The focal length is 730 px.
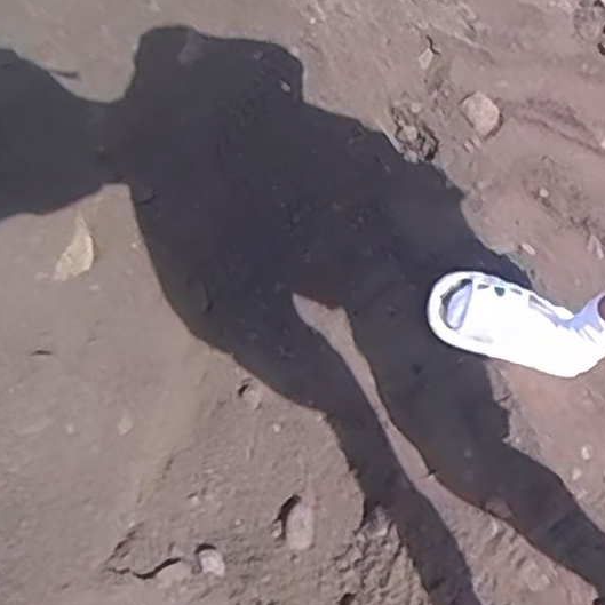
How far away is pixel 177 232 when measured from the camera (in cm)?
97.8

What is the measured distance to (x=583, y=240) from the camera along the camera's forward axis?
132.9 centimetres

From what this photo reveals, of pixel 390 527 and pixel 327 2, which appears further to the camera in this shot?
pixel 327 2

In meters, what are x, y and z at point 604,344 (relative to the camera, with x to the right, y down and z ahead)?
(0.410, 0.055, 1.014)

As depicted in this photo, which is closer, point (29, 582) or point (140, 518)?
point (29, 582)

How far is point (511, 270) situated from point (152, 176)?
59.9cm

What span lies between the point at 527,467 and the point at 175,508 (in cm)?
49.3

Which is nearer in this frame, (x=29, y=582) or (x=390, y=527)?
(x=29, y=582)

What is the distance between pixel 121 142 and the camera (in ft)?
3.04

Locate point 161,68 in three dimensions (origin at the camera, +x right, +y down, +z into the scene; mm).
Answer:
(-204, -339, 1029)

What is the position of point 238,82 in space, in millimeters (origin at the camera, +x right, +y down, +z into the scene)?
(-102, -351, 1141)

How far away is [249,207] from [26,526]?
53.7 cm

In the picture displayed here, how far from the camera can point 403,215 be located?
122.3 centimetres

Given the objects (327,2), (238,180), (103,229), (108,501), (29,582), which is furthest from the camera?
(327,2)

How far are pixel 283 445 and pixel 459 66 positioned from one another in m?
0.90

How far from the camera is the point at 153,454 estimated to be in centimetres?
84.3

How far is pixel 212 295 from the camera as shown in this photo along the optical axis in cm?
100.4

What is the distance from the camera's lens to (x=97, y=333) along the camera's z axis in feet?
2.71

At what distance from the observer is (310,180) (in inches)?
46.12

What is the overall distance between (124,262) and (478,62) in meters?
0.95

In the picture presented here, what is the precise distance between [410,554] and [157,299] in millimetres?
434

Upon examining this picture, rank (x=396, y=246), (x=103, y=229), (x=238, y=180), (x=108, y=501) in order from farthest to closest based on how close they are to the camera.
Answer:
(x=396, y=246) > (x=238, y=180) > (x=103, y=229) > (x=108, y=501)

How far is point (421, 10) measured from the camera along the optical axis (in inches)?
60.13
